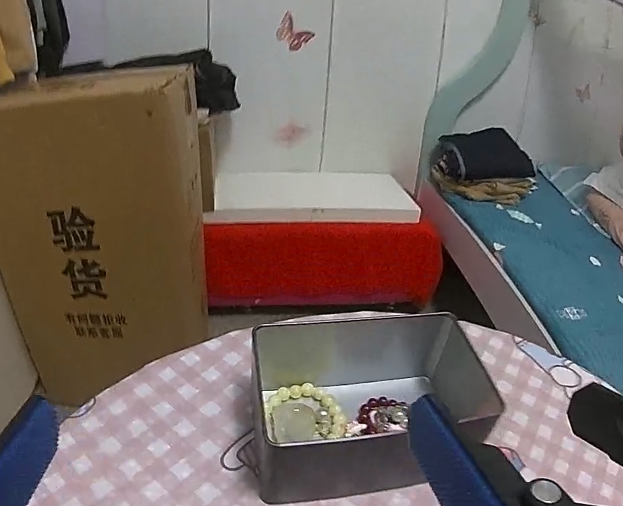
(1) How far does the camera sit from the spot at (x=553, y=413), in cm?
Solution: 31.3 cm.
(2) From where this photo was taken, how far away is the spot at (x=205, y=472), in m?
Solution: 0.252 m.
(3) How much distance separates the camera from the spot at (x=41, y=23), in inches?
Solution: 36.9 in.
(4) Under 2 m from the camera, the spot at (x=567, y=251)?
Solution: Yep.
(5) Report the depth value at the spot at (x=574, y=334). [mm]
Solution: 852 mm.
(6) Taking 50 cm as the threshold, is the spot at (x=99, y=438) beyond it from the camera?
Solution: Nope.
